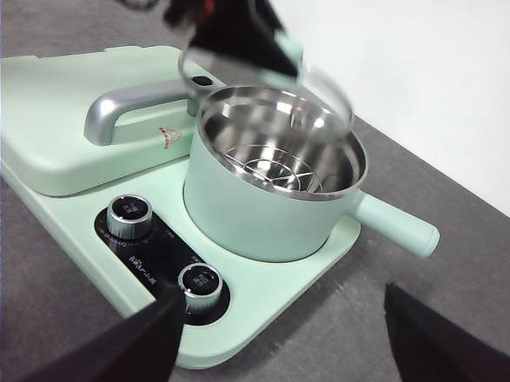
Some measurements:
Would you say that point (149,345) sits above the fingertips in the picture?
No
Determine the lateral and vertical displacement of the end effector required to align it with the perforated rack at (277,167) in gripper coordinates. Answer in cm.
Left by 0.8 cm, down by 3.7 cm
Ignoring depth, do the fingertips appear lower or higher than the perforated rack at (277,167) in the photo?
Lower
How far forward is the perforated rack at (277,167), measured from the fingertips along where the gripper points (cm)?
Roughly 28.3 cm
